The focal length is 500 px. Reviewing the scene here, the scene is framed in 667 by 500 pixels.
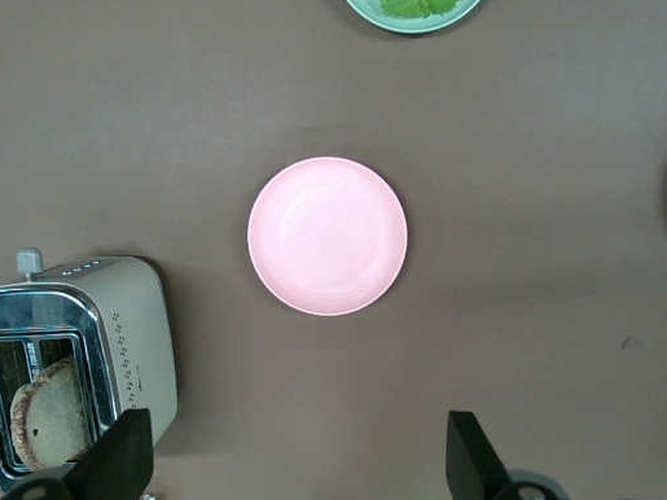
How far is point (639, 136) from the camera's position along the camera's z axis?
610 millimetres

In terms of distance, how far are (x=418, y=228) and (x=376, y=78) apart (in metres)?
0.19

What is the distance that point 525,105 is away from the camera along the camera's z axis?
0.61 m

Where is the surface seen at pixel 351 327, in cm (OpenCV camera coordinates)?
(2.4, 10.2, 66.4)

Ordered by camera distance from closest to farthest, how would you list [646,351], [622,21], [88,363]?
1. [88,363]
2. [622,21]
3. [646,351]

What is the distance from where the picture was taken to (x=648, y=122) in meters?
0.61

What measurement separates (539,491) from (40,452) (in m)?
0.52

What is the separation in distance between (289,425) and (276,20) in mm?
527

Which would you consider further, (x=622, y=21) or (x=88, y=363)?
(x=622, y=21)

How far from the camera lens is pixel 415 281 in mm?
651

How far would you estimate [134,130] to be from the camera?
63.3 cm

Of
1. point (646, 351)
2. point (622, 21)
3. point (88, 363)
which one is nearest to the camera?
point (88, 363)

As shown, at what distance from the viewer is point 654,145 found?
0.61 m

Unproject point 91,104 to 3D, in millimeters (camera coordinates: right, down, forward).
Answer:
(-307, -184, 630)

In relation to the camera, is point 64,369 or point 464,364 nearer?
point 64,369

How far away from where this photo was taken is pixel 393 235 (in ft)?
2.07

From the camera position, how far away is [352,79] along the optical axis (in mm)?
614

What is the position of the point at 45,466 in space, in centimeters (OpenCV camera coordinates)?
(-28.3, 21.4, 48.8)

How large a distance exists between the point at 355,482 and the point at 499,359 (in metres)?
0.26

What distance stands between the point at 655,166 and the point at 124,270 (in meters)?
0.66

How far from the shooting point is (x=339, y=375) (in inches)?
26.58

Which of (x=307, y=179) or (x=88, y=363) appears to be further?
(x=307, y=179)

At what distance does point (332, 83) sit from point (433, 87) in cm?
12.3
